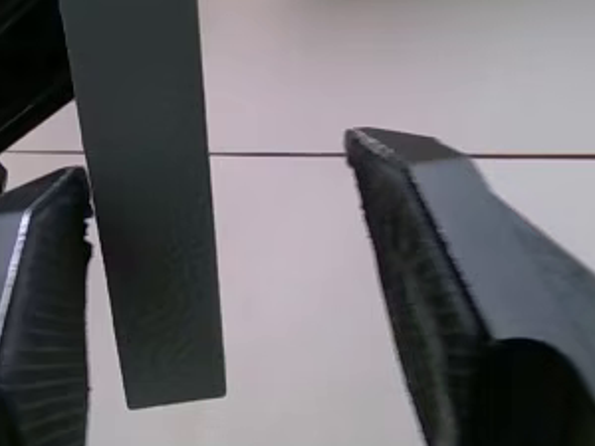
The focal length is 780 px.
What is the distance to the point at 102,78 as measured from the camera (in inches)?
3.38

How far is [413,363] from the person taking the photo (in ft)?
0.267

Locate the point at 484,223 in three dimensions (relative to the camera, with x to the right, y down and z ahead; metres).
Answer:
(0.017, 0.000, 0.075)

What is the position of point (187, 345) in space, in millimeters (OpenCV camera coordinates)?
(-15, 17, 109)

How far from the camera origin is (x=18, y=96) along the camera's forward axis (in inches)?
5.84

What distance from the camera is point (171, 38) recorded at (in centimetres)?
8.5

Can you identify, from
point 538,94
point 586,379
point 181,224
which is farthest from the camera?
point 538,94

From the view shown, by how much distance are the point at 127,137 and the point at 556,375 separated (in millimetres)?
51

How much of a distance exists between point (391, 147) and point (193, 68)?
2.4 cm

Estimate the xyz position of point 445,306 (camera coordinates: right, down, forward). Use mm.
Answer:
(12, 7, 71)

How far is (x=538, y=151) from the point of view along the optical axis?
26.8 centimetres

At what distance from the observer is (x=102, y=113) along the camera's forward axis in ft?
0.289

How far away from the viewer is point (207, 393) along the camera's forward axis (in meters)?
0.114

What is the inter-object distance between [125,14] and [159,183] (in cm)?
2.1

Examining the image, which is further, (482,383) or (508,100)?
(508,100)

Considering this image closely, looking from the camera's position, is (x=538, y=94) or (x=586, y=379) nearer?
(x=586, y=379)

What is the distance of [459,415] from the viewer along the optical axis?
0.072 meters

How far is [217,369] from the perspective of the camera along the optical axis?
0.369 ft

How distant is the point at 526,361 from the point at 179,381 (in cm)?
5.8

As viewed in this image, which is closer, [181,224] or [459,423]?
[459,423]

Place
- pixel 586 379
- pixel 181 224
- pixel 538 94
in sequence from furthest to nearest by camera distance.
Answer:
1. pixel 538 94
2. pixel 181 224
3. pixel 586 379

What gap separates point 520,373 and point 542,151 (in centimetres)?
21.2
